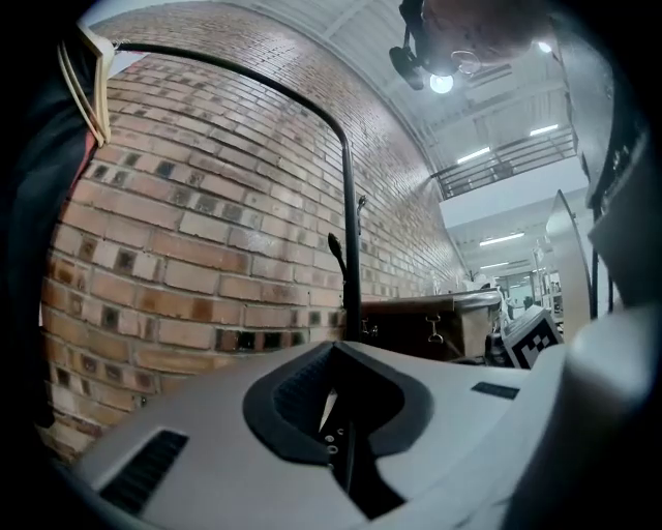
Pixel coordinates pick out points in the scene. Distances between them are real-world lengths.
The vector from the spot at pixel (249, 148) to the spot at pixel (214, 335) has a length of 55.3 centimetres.
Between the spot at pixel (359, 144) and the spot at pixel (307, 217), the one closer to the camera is the spot at pixel (307, 217).
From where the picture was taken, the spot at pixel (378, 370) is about 6.9 centimetres away.
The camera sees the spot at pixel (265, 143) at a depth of 44.8 centimetres.
